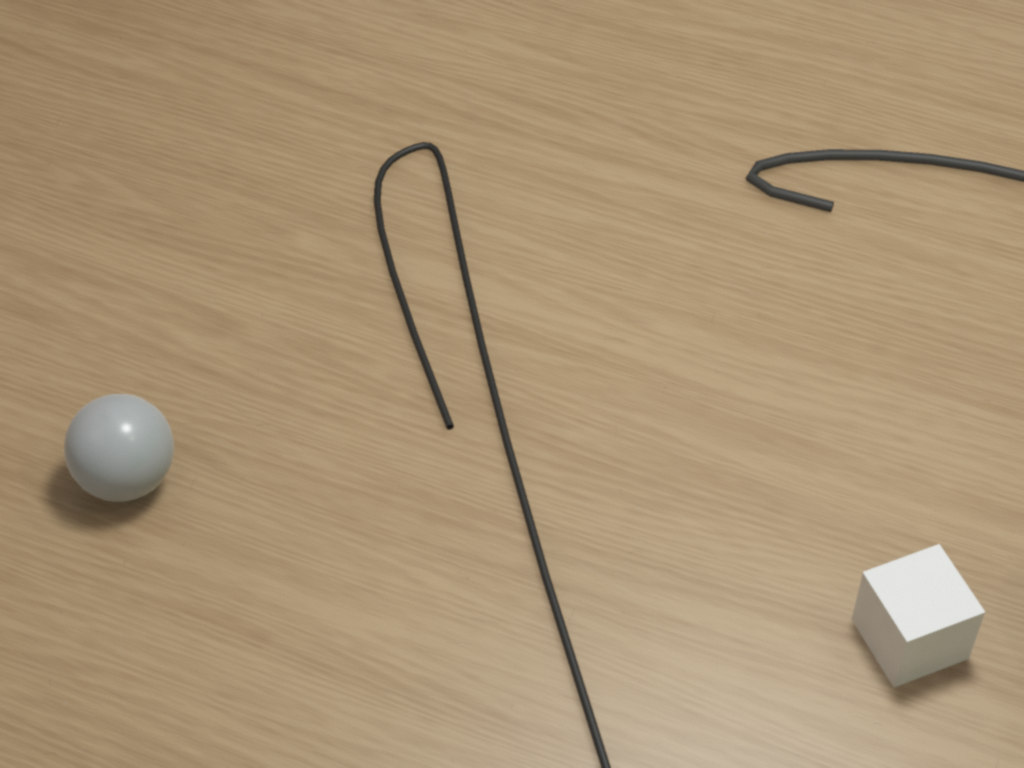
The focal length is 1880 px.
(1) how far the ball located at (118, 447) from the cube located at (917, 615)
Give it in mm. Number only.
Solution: 304
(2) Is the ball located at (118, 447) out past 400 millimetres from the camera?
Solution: Yes
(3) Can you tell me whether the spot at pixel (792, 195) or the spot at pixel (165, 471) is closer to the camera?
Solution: spot at pixel (165, 471)
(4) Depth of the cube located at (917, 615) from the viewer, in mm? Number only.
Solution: 671
